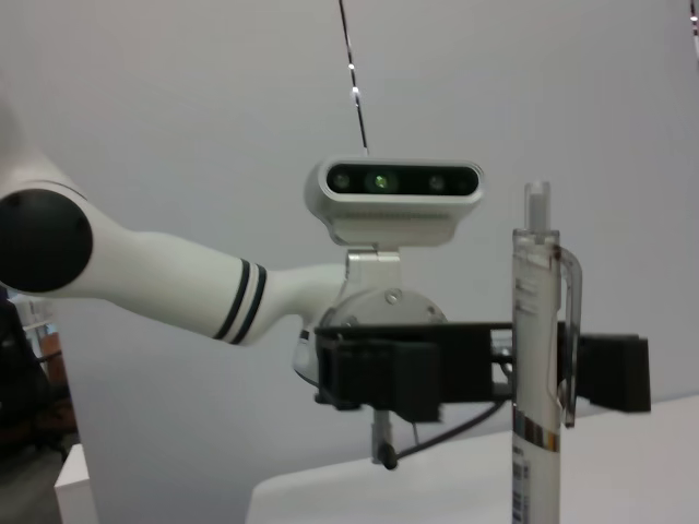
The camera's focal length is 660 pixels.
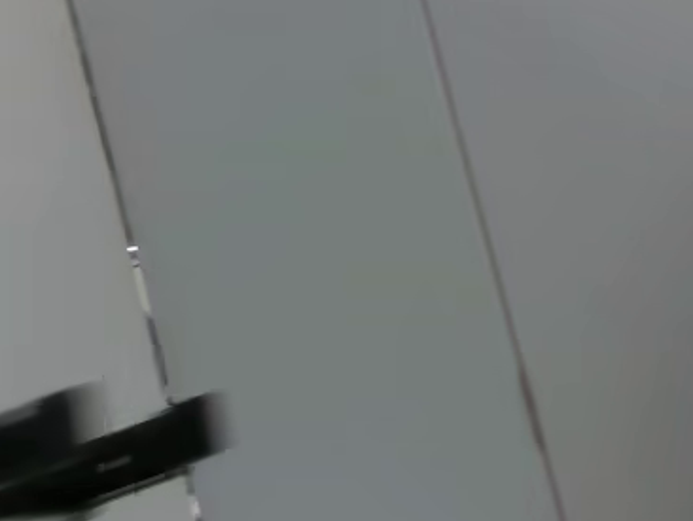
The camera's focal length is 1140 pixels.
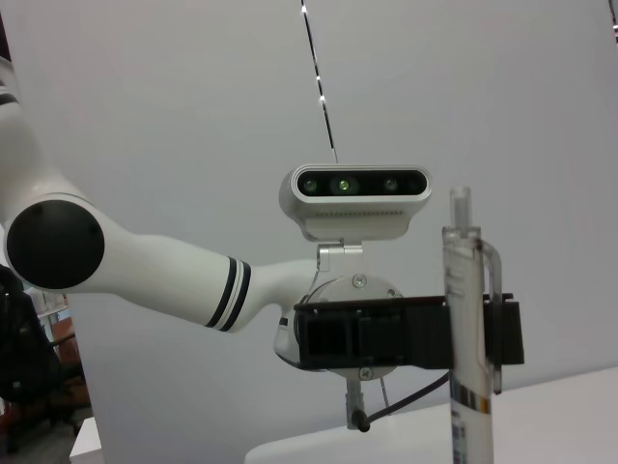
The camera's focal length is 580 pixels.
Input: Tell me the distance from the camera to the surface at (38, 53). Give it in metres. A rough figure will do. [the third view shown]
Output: Roughly 0.74 m.
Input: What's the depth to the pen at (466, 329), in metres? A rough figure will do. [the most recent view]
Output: Around 0.31 m.
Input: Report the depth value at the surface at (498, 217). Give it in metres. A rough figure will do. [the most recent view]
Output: It's roughly 0.79 m from the lens.
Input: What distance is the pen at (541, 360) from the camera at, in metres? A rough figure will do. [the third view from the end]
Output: 0.31 m, roughly.
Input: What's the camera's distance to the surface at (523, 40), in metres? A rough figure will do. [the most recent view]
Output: 0.78 m or so.
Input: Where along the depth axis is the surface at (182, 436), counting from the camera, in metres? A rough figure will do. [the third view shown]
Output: That's 0.77 m.
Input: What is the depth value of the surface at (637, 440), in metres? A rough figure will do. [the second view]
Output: Somewhere near 0.63 m.
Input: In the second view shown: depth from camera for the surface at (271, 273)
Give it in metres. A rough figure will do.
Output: Estimated at 0.86 m.
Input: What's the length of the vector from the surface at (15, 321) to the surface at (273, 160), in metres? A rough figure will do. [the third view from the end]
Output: Approximately 3.14 m.
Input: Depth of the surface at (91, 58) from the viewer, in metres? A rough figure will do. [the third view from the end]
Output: Maybe 0.73 m.
